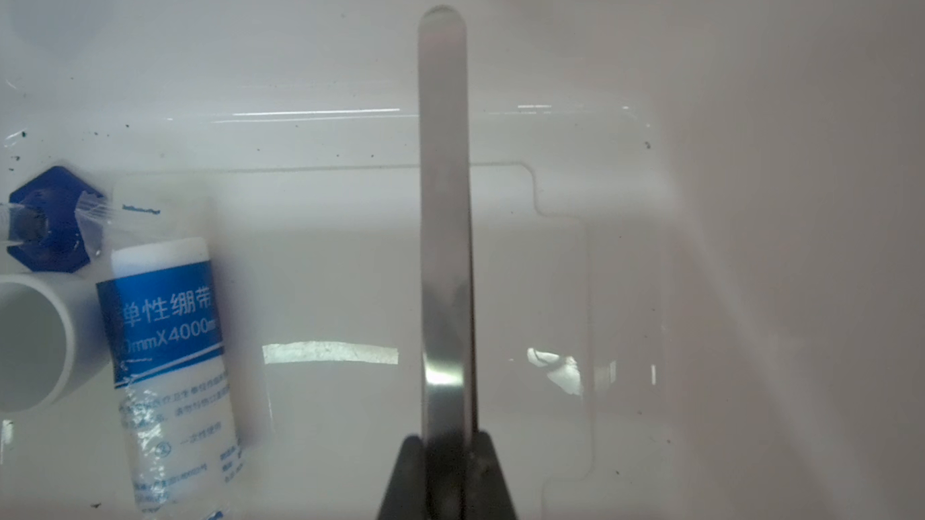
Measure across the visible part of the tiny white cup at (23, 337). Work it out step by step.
Physical span ≈ 4.3 cm
Opposite edges: (12, 274), (37, 408)
Span in pixels = √((37 − 12)² + (408 − 274)²) = 136 px
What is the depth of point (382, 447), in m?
0.180
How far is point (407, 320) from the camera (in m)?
0.180
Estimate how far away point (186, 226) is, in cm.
18.3
